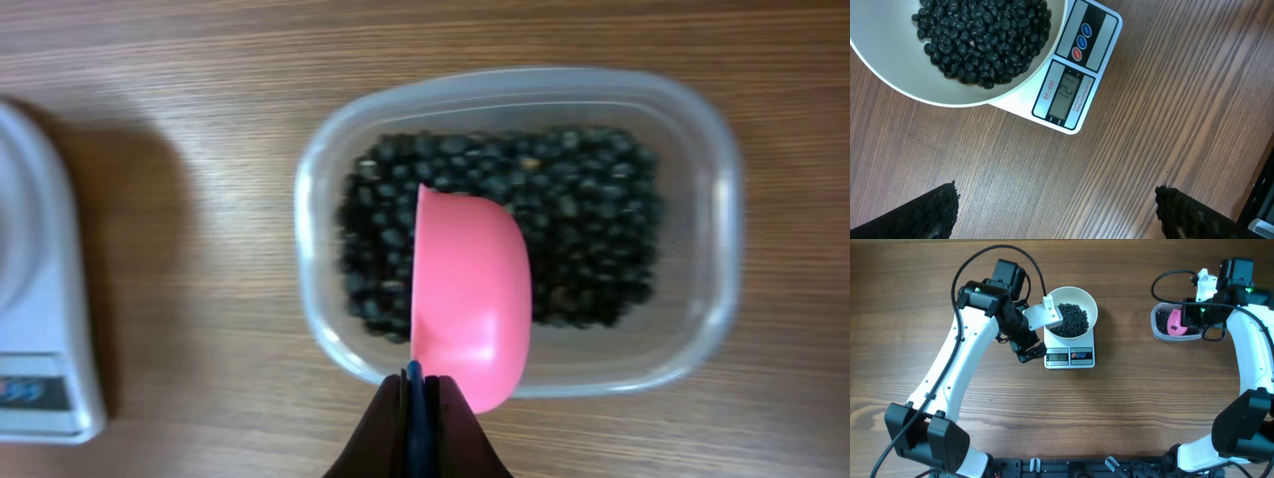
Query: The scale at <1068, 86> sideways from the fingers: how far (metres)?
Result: right: 0.008 m
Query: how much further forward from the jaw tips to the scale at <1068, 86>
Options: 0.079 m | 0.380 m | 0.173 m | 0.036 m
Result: 0.173 m
